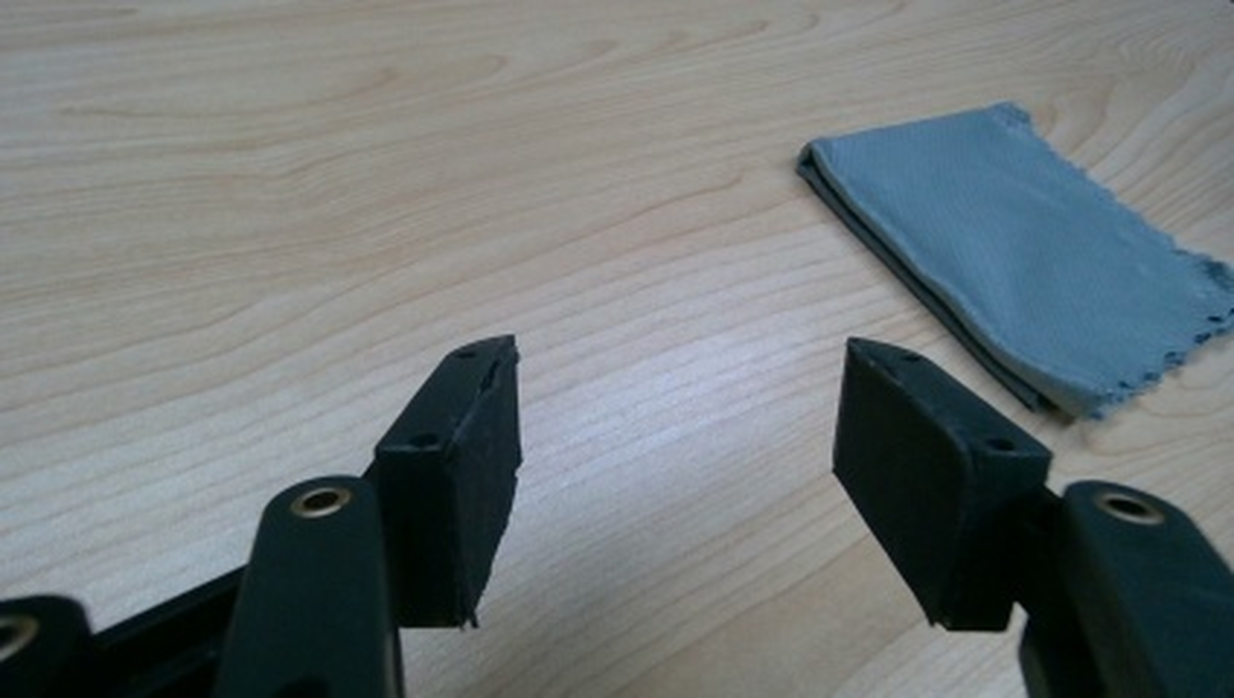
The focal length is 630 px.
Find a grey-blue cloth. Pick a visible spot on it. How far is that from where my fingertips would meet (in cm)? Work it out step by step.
Where the fingertips would meet: at (671, 391), depth ≈ 11.4 cm
Grey-blue cloth: at (1063, 289), depth ≈ 21.0 cm
Ahead = object depth − fingertip depth = 21.0 − 11.4 = 9.6 cm
Right of the fingertips ≈ 14.0 cm
Down from the fingertips ≈ -2.8 cm
Distance = √(ahead² + right² + down²) = √(9.6² + 14.0² + (-2.8)²) = 17.2 cm
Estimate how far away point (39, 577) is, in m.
0.116
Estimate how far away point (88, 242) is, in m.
0.162
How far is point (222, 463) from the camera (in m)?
0.134
